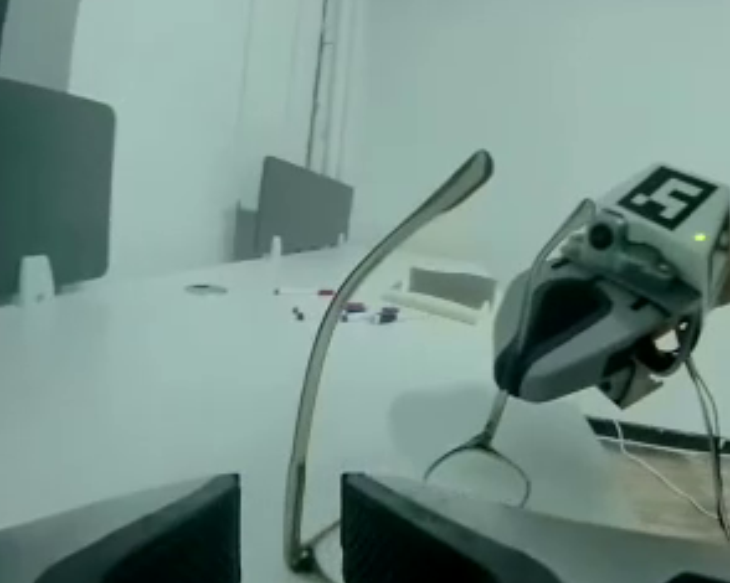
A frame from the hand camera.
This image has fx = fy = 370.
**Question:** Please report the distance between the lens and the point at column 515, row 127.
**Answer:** 1.558 meters

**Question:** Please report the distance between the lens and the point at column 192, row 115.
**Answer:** 0.706 meters

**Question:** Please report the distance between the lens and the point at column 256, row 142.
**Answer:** 1.029 meters

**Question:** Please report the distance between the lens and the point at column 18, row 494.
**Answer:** 0.115 meters

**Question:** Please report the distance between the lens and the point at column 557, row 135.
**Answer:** 1.536 meters

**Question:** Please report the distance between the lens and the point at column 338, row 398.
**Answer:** 0.284 meters

